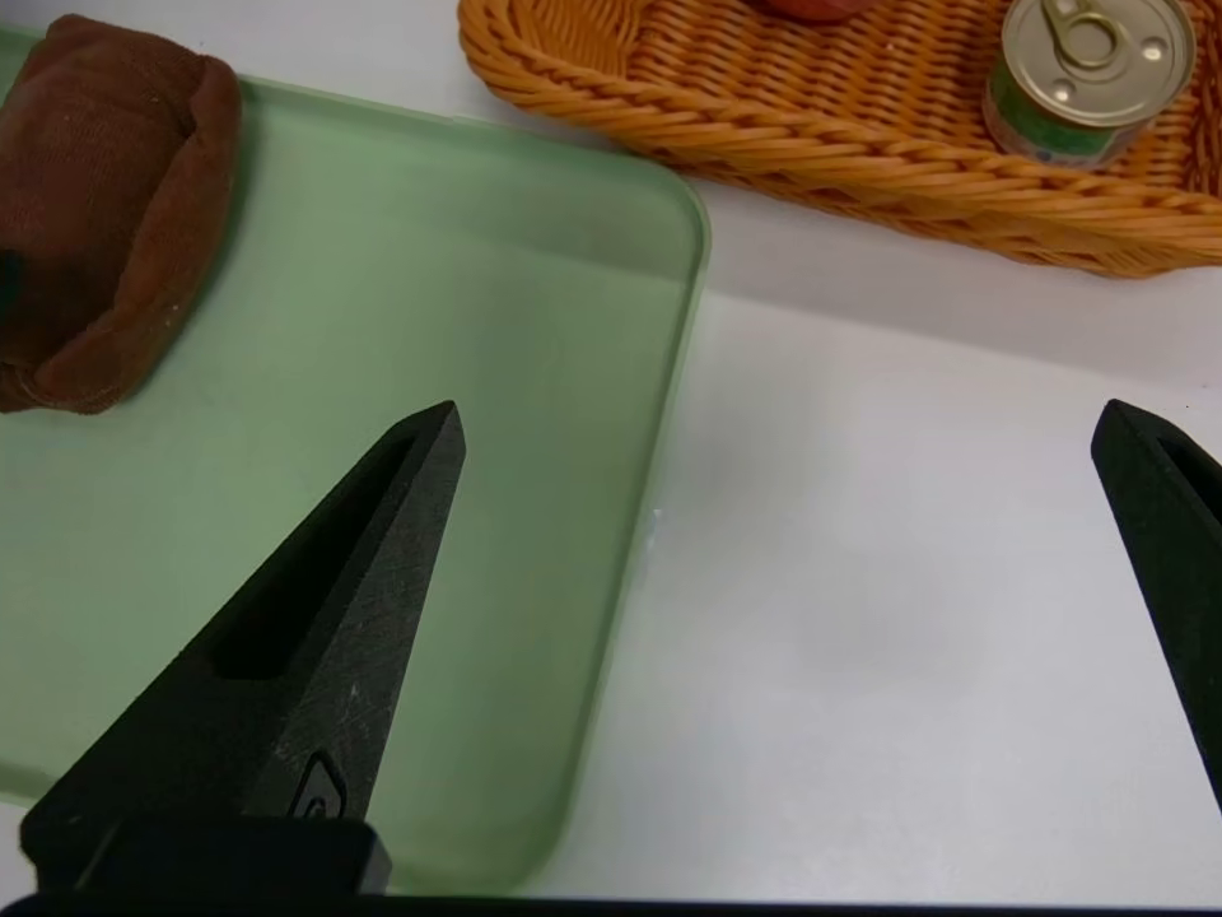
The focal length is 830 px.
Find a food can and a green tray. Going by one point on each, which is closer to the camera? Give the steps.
Food can: pixel (1096, 61), depth: about 28.6 cm
Green tray: pixel (462, 259), depth: about 31.7 cm
Comparison: 28.6 < 31.7
Closer to the camera: food can
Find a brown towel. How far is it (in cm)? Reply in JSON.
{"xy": [101, 182], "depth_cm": 25.9}
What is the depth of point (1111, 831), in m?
0.278
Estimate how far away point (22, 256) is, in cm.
24.6
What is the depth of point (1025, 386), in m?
0.314
